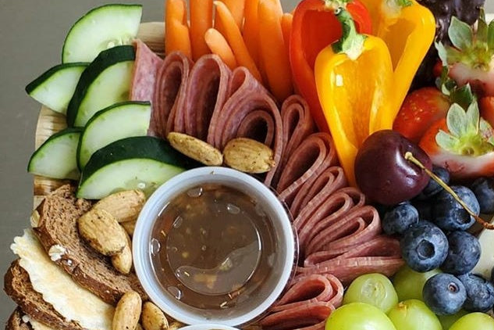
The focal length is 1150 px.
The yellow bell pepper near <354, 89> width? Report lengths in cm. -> about 2.8 cm
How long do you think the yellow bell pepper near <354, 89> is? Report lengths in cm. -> about 6.5 cm
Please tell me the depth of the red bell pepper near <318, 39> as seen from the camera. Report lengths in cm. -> about 43.5 cm
